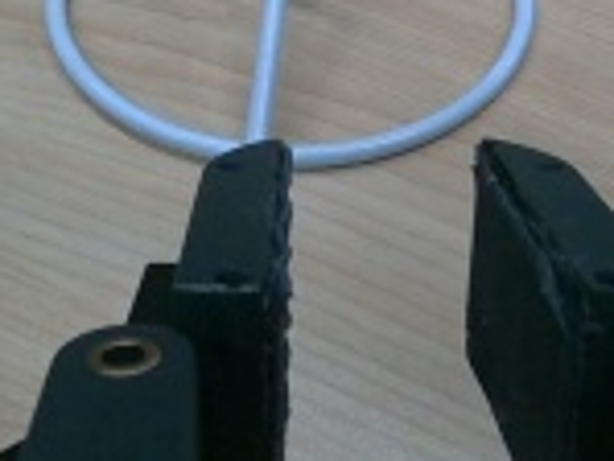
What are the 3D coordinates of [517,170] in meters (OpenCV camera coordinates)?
(0.023, -0.007, 0.096)

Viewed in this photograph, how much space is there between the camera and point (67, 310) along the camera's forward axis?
0.612 ft

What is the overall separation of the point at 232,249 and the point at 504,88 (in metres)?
0.156

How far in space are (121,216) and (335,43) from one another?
75 millimetres

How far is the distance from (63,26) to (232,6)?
4.6 cm

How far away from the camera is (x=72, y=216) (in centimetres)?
20.1

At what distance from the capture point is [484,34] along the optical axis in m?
0.237

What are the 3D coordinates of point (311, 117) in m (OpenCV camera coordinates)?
(0.001, -0.028, 0.219)

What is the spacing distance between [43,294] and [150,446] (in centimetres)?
13.4

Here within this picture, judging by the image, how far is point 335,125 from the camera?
8.54 inches

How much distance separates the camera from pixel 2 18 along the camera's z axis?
0.240m

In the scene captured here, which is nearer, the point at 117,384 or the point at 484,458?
the point at 117,384

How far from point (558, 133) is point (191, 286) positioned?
0.159 metres

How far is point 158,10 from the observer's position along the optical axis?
0.794ft

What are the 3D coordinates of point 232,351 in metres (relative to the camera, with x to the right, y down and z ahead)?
(-0.006, 0.010, 0.077)

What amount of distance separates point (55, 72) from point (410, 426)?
0.128 meters

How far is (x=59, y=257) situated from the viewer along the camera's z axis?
0.194 m

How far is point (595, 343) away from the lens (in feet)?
0.247

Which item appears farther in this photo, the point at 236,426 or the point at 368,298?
the point at 368,298

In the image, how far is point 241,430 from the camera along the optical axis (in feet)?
0.262
